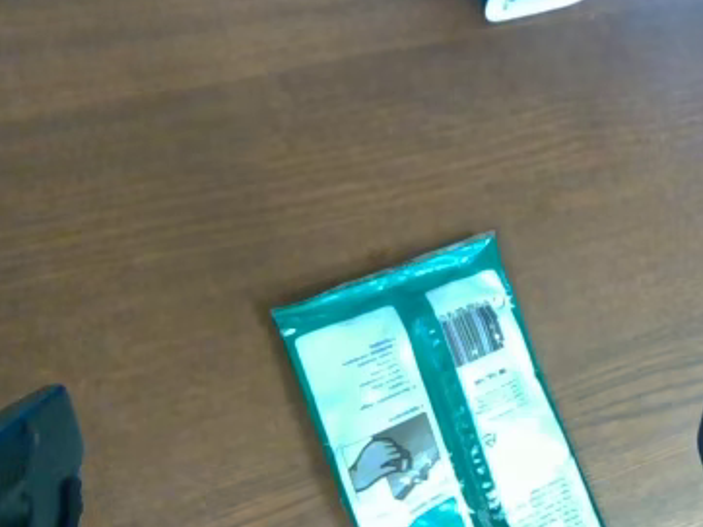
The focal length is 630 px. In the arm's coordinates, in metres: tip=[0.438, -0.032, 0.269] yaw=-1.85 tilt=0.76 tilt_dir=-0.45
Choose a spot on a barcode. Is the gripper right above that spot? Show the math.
Barcode: at (472, 327)
Where the gripper would land: (313, 391)
Gap right in the picture ~ 0.090 m
Gap up in the picture ~ 0.036 m
Picture right, in the arm's axes = (cos(yaw), sin(yaw)) = (cos(-1.85), sin(-1.85)) = (-0.276, -0.961)
Picture up, in the arm's axes = (-sin(yaw), cos(yaw)) = (0.961, -0.276)
Move = gap right * picture right + gap up * picture up = 0.090 * (-0.276, -0.961) + 0.036 * (0.961, -0.276) = (0.010, -0.096) m
Goal = tip + move = (0.438, -0.032) + (0.010, -0.096) = (0.448, -0.128) m
Distance to move = sqrt(0.010**2 + (-0.096)**2) = 0.097 m
Lined up (within 0.02 m)? 0.097 >= 0.02, so no
